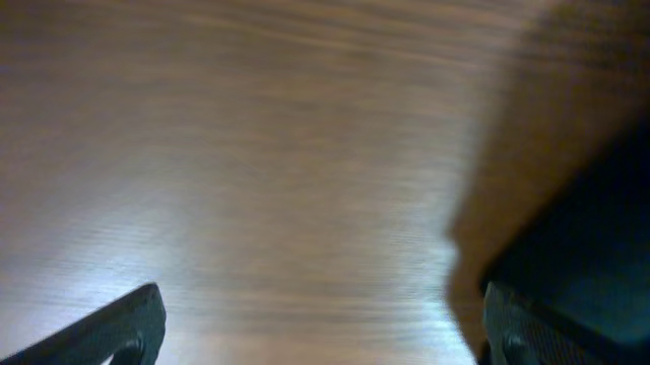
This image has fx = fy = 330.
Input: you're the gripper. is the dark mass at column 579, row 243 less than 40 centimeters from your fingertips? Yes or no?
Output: Yes.
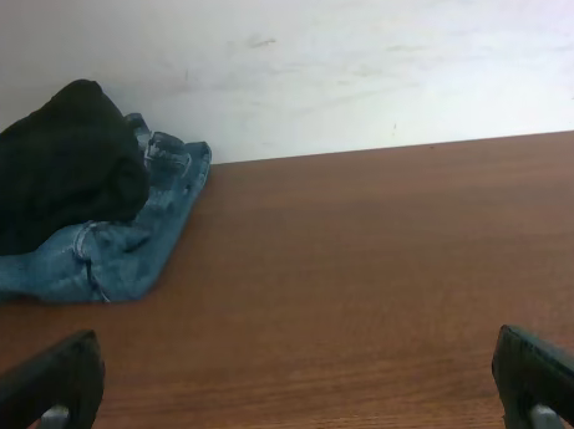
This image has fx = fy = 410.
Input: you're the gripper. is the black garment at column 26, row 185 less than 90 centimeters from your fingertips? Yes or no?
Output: Yes.
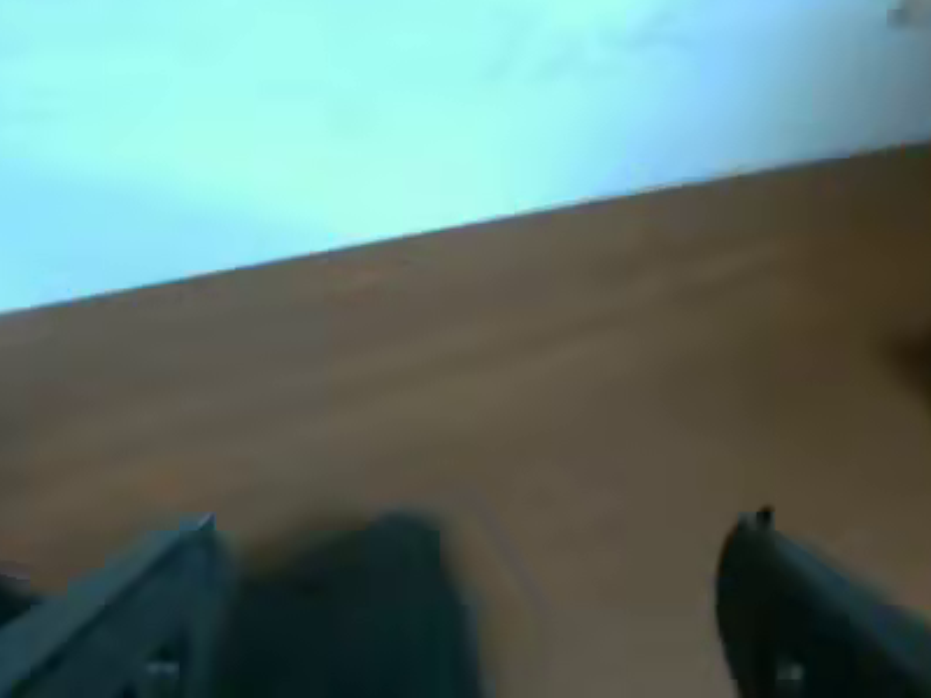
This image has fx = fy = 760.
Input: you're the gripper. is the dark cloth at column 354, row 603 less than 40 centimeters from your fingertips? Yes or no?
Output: Yes.
